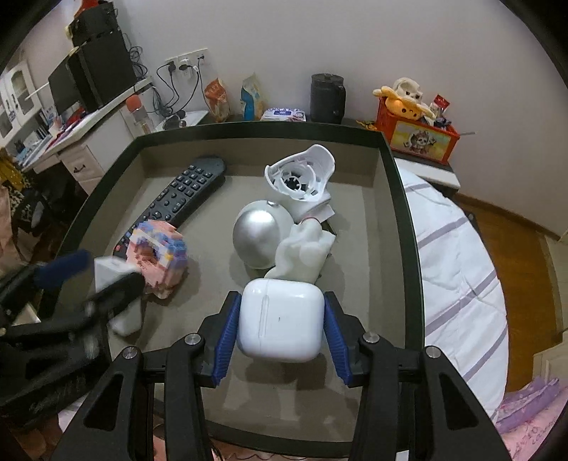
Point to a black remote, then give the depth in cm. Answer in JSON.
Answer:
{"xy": [185, 188], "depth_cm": 19.3}

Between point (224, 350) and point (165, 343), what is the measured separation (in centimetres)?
9.3

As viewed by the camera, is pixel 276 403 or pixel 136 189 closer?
pixel 276 403

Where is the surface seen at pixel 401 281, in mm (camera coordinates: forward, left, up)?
(114, -72, -22)

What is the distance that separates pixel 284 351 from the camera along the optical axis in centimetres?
9.3

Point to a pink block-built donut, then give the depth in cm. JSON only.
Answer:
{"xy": [160, 255], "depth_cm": 13.9}

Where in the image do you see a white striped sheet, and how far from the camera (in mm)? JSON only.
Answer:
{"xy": [462, 284], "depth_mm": 140}

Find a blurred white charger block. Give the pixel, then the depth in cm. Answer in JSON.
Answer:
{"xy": [110, 270], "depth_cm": 10.8}

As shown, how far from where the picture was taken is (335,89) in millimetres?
647

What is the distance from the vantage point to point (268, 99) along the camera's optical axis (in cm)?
86.9

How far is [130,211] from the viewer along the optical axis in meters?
0.21

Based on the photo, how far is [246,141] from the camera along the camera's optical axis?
7.87 inches

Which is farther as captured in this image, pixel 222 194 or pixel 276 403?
pixel 222 194

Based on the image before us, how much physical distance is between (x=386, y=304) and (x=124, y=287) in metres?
0.16

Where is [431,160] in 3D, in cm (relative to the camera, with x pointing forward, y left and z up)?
(70.1, -62.8, 34.3)

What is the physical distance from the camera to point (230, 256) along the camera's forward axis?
17.1 cm

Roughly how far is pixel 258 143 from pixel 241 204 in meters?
0.06

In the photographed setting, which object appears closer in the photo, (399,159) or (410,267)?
(410,267)

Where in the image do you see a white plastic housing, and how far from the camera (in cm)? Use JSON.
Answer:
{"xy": [302, 177], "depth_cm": 15.7}

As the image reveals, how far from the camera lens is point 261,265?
0.14 m

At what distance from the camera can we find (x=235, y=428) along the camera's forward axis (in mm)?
104

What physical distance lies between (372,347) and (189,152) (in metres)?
0.24

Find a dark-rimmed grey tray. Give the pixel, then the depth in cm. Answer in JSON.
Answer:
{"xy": [263, 129], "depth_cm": 18.9}
